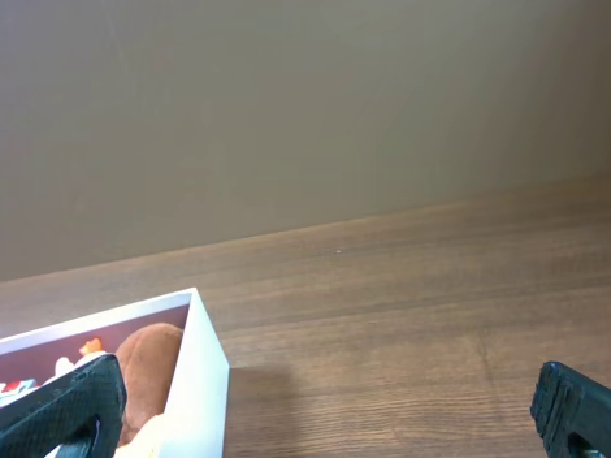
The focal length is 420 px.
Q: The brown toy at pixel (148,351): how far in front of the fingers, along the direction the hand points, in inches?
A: ~6.4 in
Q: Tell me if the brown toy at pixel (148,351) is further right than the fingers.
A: no
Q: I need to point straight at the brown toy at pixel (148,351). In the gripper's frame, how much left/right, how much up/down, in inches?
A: left: 5.4 in, then down: 5.5 in
